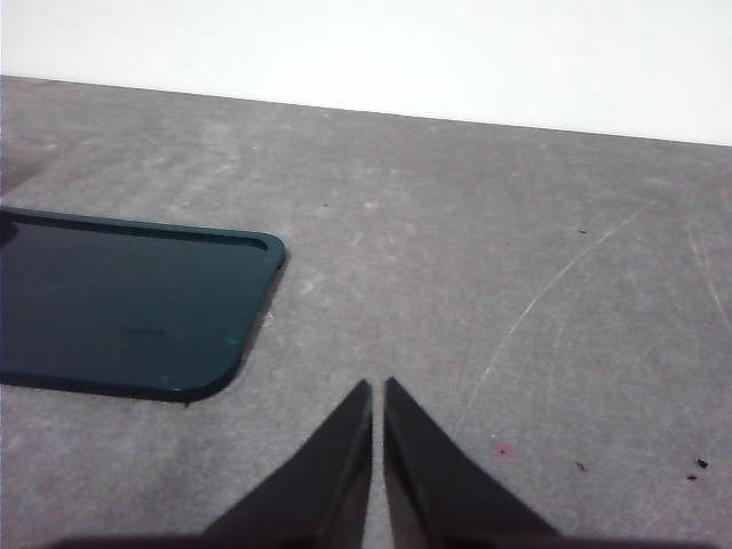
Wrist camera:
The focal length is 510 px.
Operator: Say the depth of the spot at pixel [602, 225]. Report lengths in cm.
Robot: around 46.5 centimetres
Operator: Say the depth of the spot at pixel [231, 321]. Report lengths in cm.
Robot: around 31.0 centimetres
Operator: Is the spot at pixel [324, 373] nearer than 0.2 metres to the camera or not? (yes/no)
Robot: no
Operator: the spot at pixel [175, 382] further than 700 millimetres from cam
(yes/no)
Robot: no
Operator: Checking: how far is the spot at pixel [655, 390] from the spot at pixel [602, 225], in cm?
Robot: around 20.7 centimetres
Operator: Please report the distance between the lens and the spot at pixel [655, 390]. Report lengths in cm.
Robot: around 29.6 centimetres
